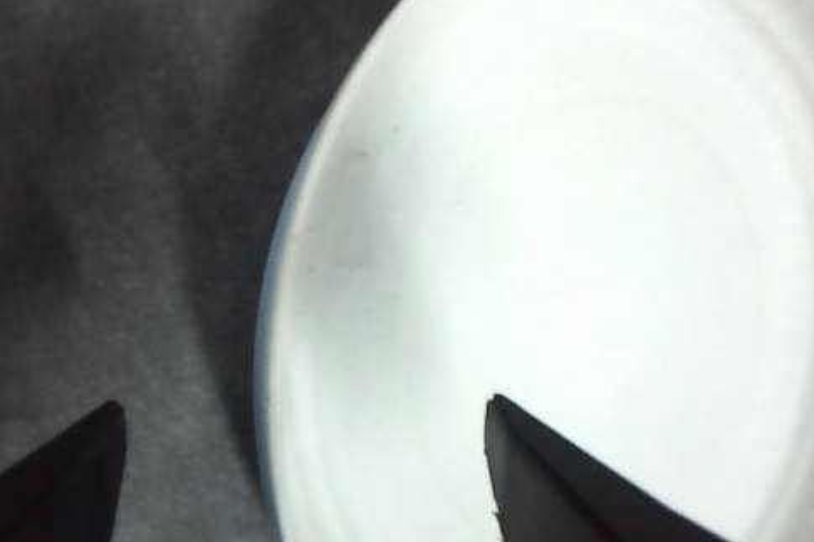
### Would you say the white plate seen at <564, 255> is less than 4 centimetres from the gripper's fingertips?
nope

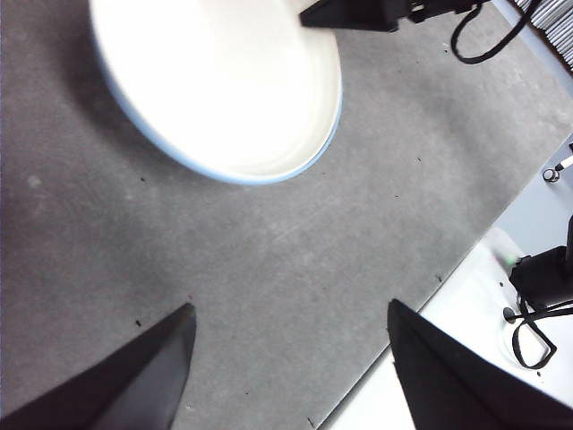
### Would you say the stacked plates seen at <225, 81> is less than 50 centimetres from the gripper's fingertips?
yep

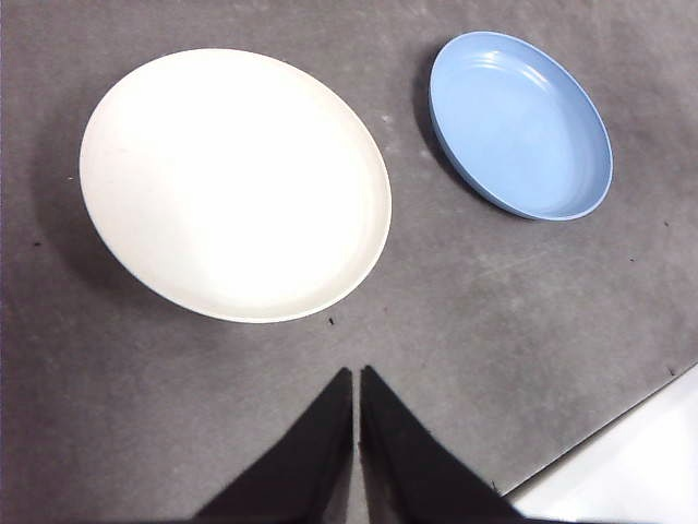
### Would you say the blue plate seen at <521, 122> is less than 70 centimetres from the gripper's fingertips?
yep

